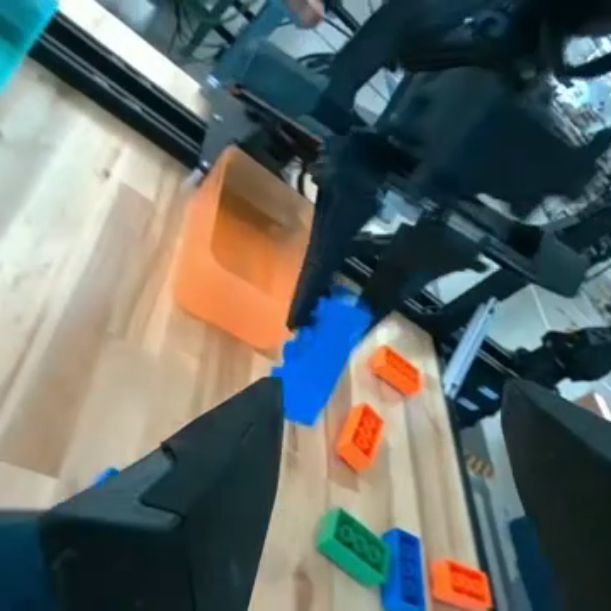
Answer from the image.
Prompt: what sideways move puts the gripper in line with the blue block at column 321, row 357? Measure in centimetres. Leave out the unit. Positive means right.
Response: -2.7

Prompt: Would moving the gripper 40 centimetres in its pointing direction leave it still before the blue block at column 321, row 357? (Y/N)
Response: N

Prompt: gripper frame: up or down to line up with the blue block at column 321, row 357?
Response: down

